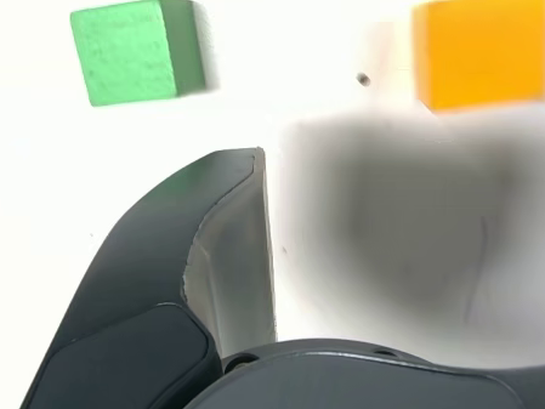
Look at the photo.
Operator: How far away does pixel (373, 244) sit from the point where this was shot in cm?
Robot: 24.6 cm
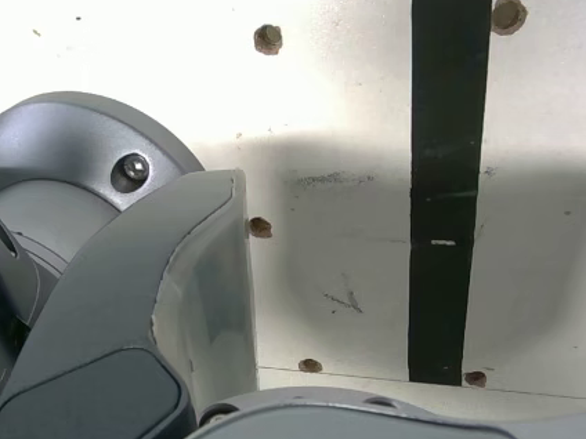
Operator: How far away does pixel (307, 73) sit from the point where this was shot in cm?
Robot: 16.2 cm
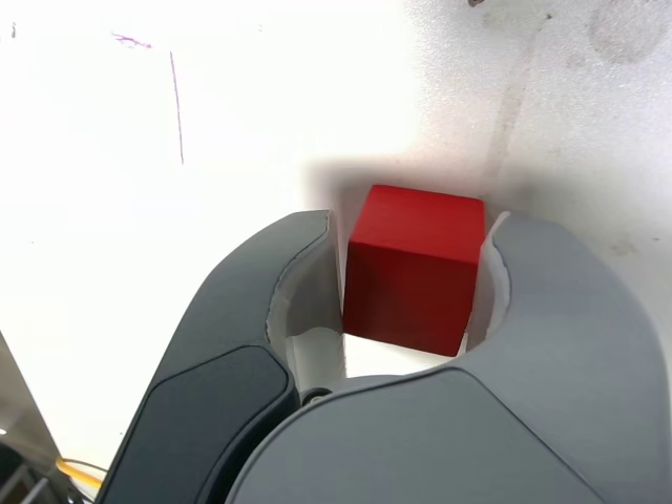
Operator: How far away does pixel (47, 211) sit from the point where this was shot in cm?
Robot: 21.2 cm
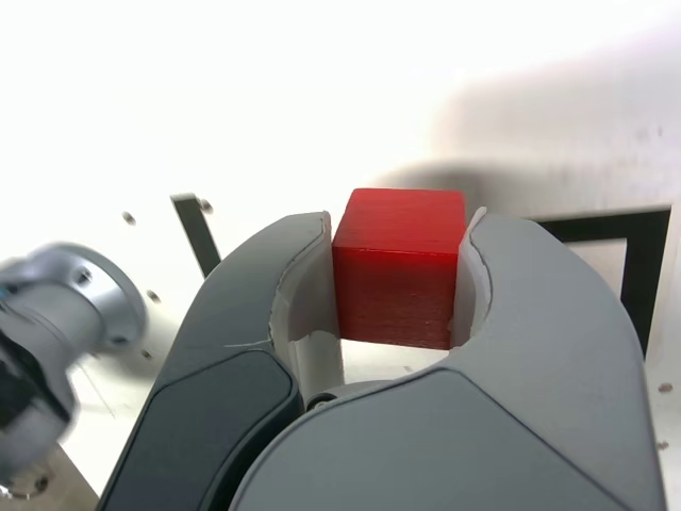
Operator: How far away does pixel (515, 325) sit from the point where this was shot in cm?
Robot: 7.0 cm
